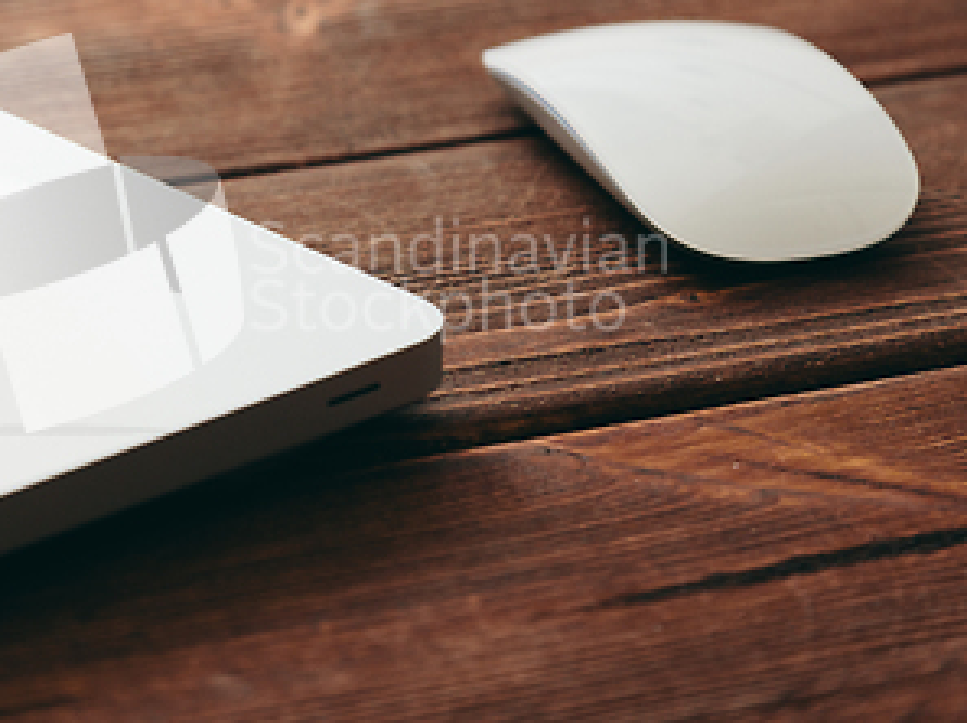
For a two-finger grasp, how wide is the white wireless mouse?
Close to 4.6 centimetres.
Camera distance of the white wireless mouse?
The white wireless mouse sits about 48.1 centimetres away.
